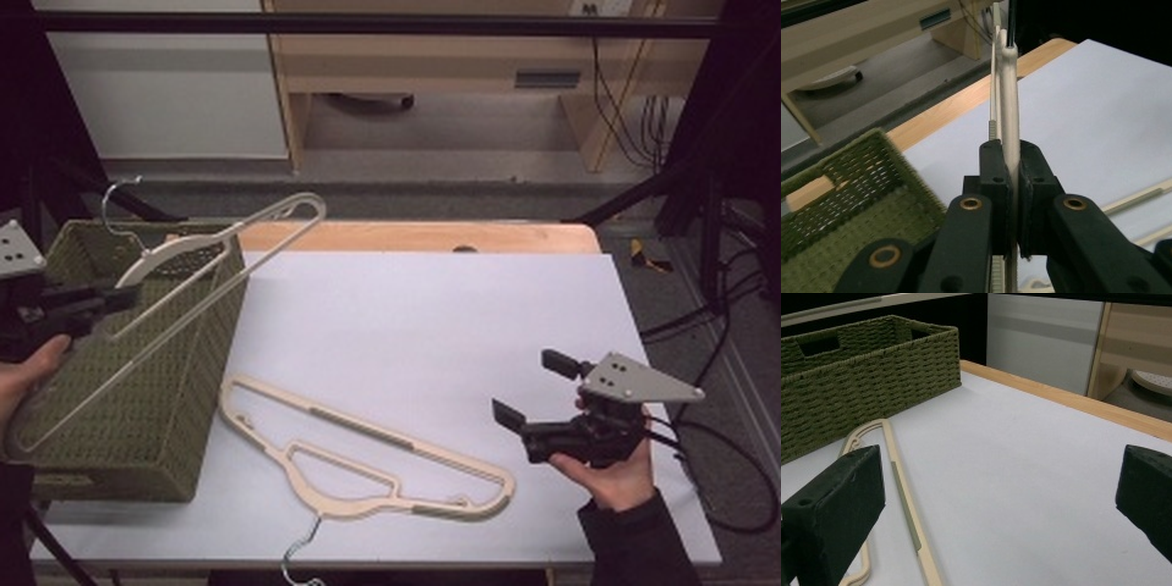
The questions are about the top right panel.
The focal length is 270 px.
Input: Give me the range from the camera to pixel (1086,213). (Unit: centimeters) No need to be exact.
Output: 7 cm.
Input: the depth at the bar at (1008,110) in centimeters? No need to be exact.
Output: 9 cm.
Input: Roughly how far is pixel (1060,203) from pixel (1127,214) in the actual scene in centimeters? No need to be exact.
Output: 37 cm.
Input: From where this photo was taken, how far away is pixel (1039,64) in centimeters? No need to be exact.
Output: 69 cm.
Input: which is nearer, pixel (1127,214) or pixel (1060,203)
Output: Pixel (1060,203).
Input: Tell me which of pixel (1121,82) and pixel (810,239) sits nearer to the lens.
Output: Pixel (810,239).
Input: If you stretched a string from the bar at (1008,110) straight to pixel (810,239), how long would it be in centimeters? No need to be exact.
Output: 42 cm.
